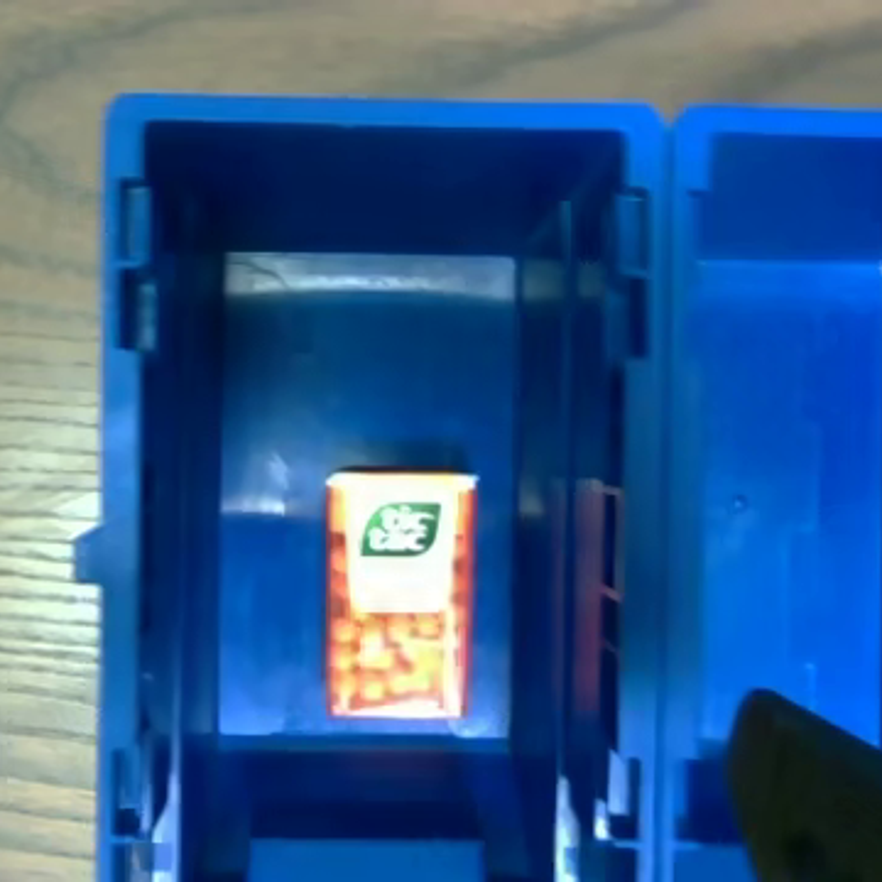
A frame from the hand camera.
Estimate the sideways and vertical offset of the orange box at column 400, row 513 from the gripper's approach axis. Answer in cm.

Right: 0.7 cm and down: 2.0 cm.

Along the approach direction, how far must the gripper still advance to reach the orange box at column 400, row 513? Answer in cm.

About 8.4 cm.

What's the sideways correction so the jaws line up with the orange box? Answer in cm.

Right: 0.7 cm.

